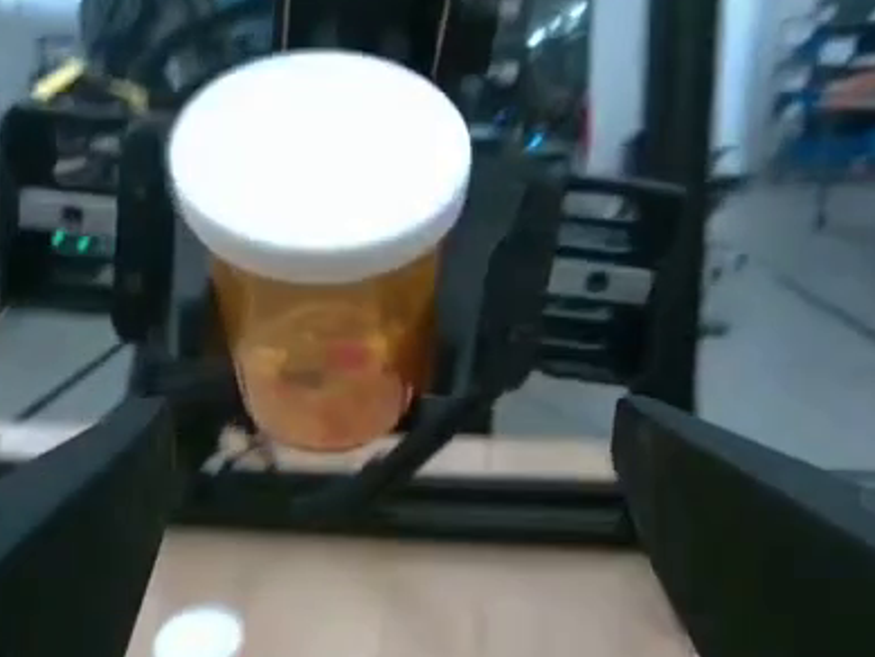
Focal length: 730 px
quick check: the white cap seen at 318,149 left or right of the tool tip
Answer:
Left.
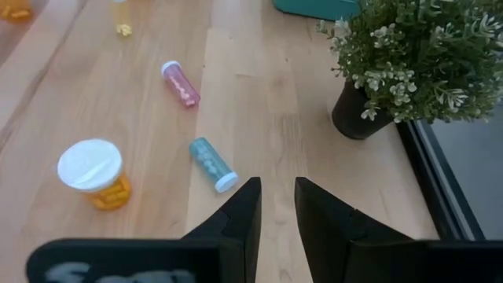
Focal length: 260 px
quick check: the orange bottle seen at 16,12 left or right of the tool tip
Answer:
Left.
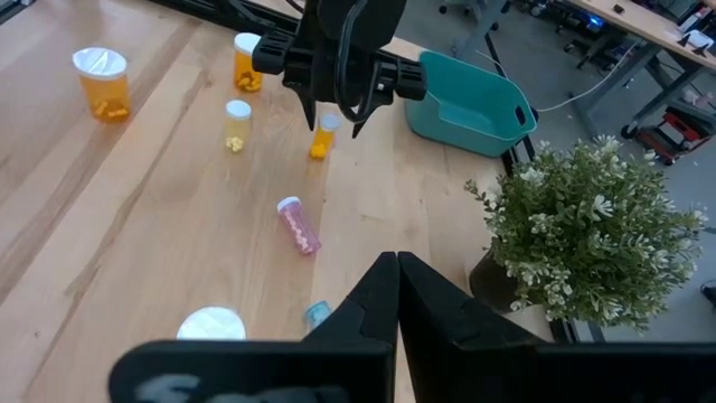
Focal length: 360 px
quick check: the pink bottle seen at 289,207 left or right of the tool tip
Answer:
Left.
